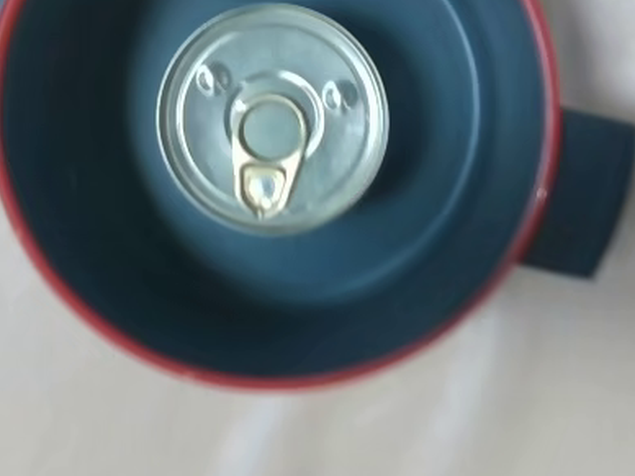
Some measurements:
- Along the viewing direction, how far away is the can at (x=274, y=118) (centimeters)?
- 29.2 centimeters
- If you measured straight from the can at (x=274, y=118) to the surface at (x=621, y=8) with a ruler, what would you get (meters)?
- 0.119 meters
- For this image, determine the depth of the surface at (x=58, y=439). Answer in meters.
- 0.348 meters
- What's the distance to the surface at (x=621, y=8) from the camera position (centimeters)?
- 32.0 centimeters
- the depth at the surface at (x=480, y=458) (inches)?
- 13.6 inches
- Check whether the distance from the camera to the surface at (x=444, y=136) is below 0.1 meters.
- no
